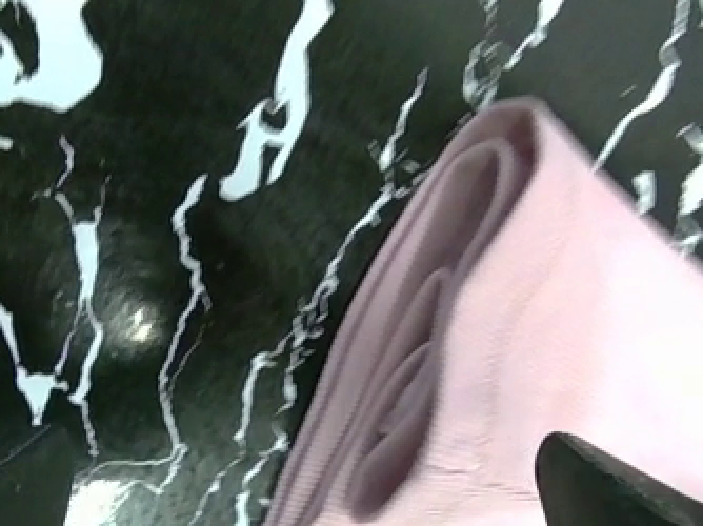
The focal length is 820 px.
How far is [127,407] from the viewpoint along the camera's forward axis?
0.183 metres

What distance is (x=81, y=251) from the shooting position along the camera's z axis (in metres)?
0.176

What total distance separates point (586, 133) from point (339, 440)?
0.348 feet

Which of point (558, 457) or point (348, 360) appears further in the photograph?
point (348, 360)

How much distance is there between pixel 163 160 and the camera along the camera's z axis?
7.16 inches

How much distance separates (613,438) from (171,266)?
0.121 metres

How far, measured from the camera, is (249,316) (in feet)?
0.633

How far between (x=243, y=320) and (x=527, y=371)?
0.221ft

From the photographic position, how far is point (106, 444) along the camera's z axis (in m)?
0.181

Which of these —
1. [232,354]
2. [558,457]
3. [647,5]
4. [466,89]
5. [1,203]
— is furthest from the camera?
[647,5]

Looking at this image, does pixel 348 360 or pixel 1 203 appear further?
pixel 348 360

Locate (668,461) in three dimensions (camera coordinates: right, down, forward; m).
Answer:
(0.087, 0.055, 0.225)

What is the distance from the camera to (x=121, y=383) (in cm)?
18.1

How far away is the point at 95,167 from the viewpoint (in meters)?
0.176

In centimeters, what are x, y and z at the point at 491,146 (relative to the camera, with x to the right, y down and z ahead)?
(3.3, -2.7, 20.2)

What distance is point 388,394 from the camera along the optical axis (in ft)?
0.645

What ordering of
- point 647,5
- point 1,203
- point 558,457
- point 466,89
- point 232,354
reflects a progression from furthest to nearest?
1. point 647,5
2. point 466,89
3. point 232,354
4. point 1,203
5. point 558,457

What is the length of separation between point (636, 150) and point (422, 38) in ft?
0.240

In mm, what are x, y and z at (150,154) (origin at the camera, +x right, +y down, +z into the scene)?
(-44, -23, 181)

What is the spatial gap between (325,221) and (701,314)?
0.357 ft

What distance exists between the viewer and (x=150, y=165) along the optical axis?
0.593ft

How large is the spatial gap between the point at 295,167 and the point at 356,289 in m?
0.033

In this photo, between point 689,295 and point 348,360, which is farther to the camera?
point 689,295
